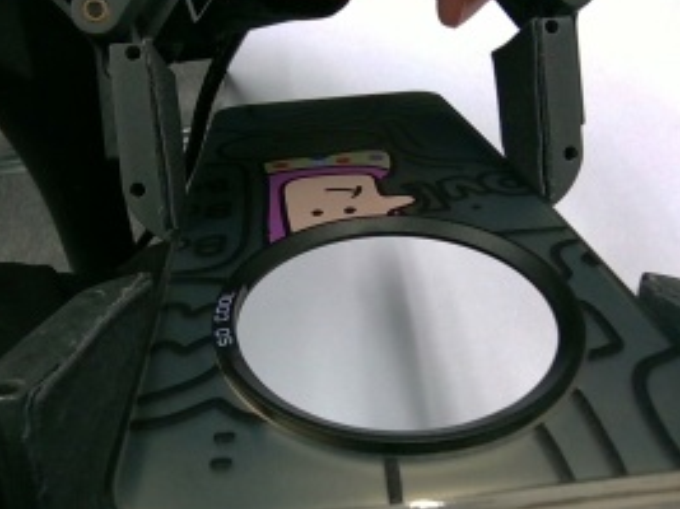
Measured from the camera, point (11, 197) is 120.9 cm away.
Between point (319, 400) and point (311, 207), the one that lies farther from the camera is point (311, 207).
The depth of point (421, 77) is 33.4 cm.
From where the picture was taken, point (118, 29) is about 11.3 cm away.
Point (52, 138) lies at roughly 38.7 cm from the camera.
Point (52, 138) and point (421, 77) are 25.7 cm apart.
